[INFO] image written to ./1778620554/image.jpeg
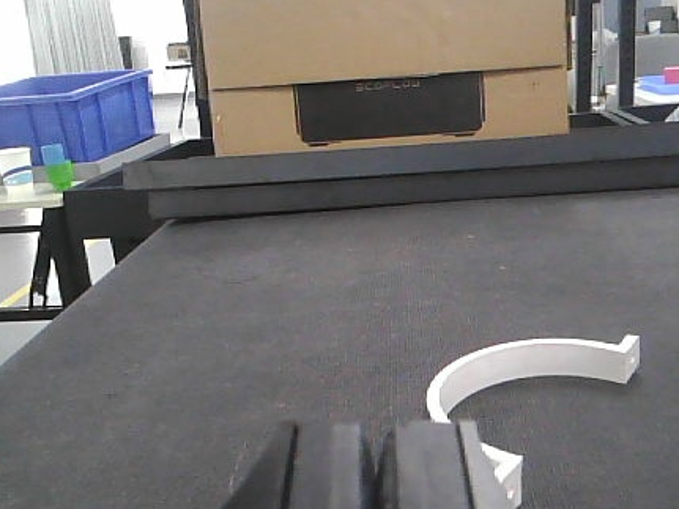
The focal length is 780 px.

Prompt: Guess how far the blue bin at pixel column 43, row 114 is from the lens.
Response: 1592 mm.

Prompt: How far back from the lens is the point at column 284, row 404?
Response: 514 mm.

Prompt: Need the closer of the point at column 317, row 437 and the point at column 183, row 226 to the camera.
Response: The point at column 317, row 437.

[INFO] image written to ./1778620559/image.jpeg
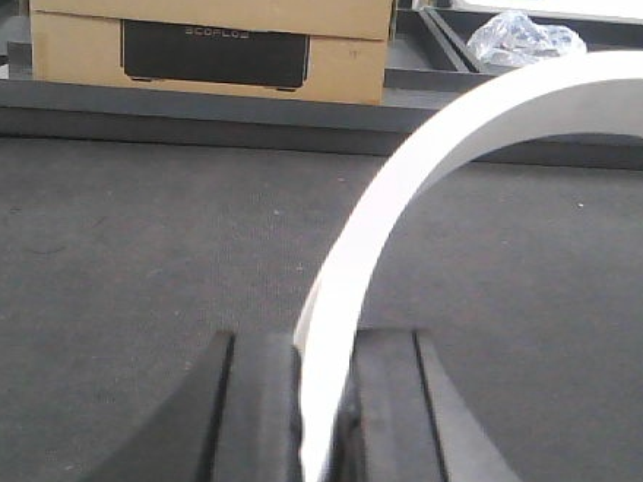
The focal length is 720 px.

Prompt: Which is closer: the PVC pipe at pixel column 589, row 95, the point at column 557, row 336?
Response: The PVC pipe at pixel column 589, row 95.

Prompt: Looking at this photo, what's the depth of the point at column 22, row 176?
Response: 859 mm.

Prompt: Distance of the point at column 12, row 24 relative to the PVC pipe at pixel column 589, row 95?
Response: 1592 mm.

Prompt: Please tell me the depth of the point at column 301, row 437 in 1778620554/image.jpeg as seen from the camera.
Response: 105 mm.

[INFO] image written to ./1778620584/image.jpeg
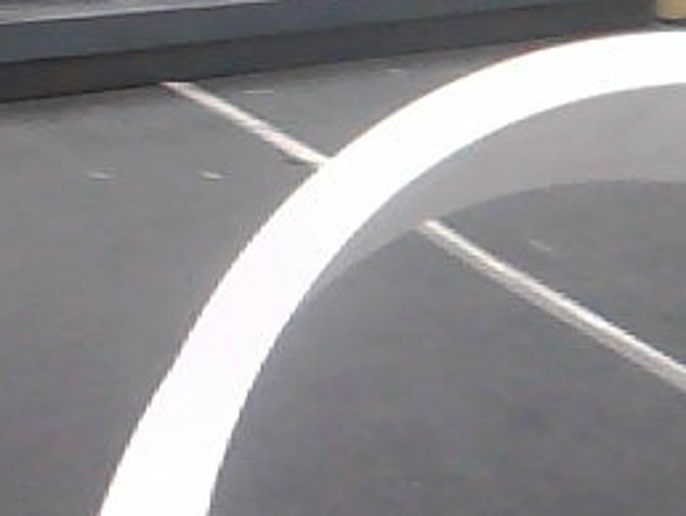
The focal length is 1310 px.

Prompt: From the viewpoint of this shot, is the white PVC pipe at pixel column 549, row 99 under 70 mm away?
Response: No.

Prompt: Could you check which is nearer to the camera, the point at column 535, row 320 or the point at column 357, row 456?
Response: The point at column 357, row 456.

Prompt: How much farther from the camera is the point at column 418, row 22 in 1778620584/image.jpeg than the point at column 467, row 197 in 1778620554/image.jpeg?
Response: 538 mm.

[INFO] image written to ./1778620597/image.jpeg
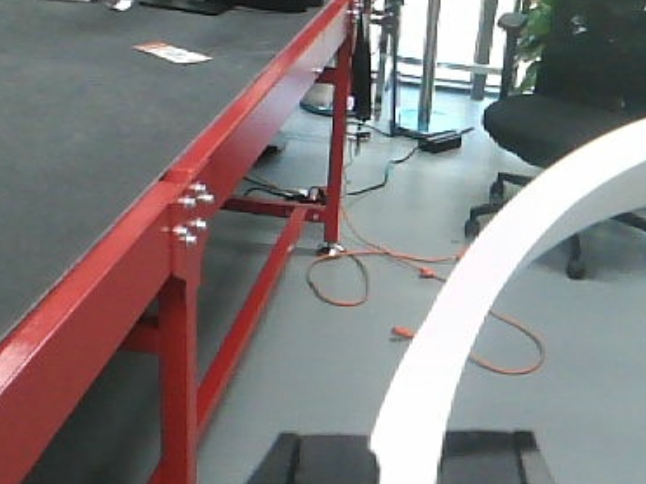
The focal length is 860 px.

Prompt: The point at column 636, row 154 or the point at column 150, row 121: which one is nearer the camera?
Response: The point at column 636, row 154.

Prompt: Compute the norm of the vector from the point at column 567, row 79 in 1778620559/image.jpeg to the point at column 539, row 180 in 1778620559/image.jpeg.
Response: 875 mm.

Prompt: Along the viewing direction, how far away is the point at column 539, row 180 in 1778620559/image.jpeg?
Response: 999 mm.

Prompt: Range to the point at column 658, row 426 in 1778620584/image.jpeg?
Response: 875 mm.

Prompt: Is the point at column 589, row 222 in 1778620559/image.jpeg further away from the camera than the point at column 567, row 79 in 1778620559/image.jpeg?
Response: Yes.

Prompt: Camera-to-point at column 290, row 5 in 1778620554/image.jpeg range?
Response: 978 mm.

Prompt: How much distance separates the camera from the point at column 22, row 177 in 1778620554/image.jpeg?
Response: 1555 mm.

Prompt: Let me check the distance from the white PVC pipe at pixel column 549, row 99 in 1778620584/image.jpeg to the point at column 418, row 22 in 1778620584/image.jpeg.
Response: 1389 mm.

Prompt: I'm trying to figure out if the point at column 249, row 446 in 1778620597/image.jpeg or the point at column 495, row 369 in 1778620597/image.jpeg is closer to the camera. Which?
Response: The point at column 249, row 446 in 1778620597/image.jpeg.

